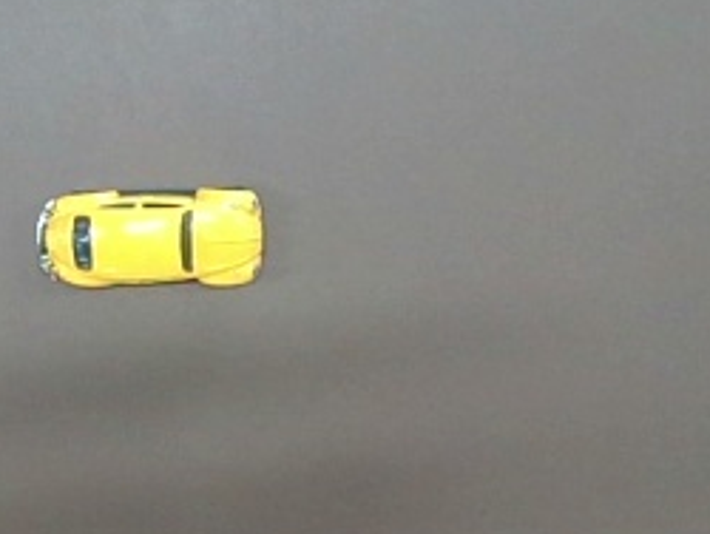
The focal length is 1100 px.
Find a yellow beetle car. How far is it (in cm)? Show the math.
Location: (137, 237)
Edges: (37, 240), (262, 235)
Size in pixels = √((262 - 37)² + (240 - 235)²) = 225 px
Real size ≈ 10.9 cm
Distance from the camera = focal length · real size / size in pixels = 1100 · 10.9 / 225 = 53.3 cm
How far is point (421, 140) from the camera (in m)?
0.554
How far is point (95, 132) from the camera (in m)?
0.547
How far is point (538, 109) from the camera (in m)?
0.553
